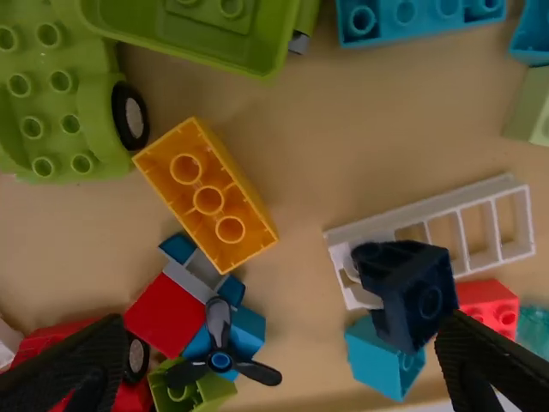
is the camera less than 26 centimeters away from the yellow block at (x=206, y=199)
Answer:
yep
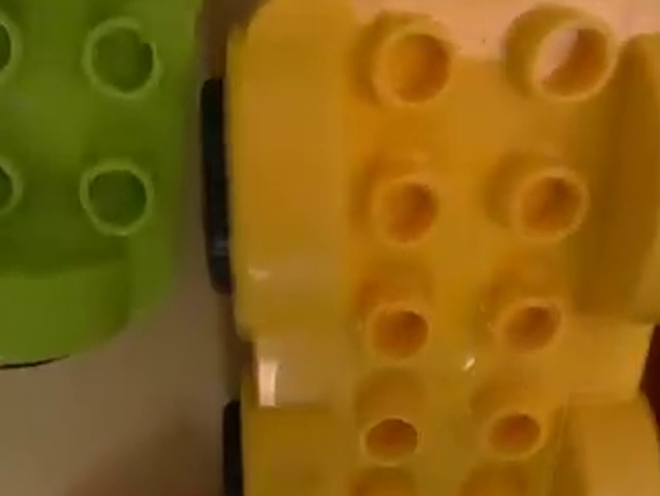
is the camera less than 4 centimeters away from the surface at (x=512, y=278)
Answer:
nope
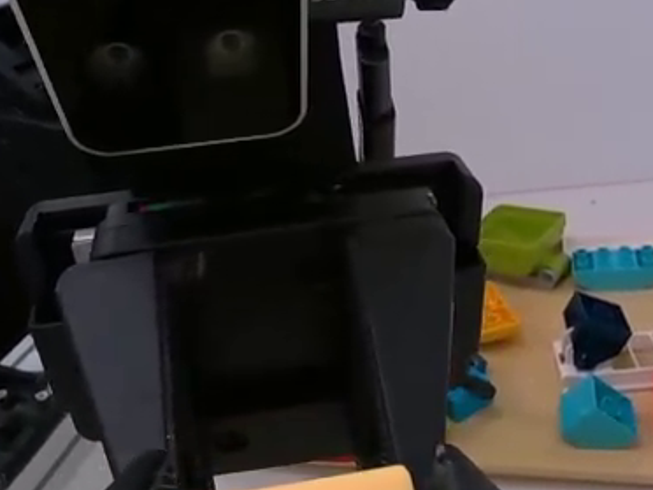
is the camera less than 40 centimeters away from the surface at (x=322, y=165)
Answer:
yep
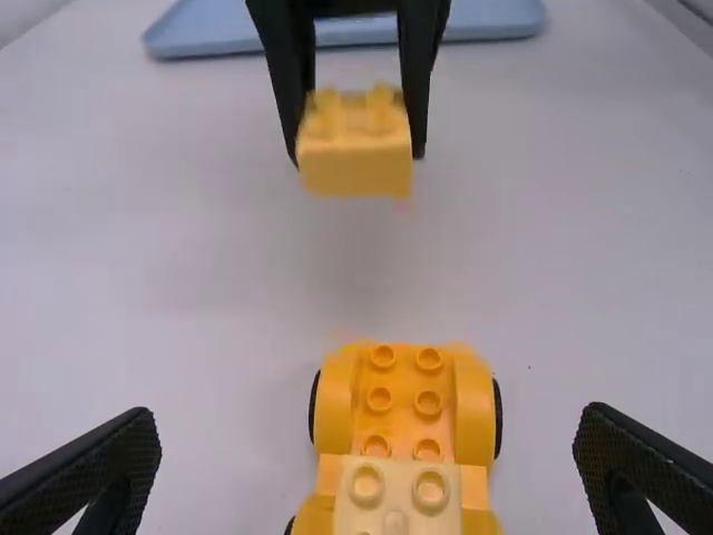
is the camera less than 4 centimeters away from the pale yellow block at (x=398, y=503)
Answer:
nope
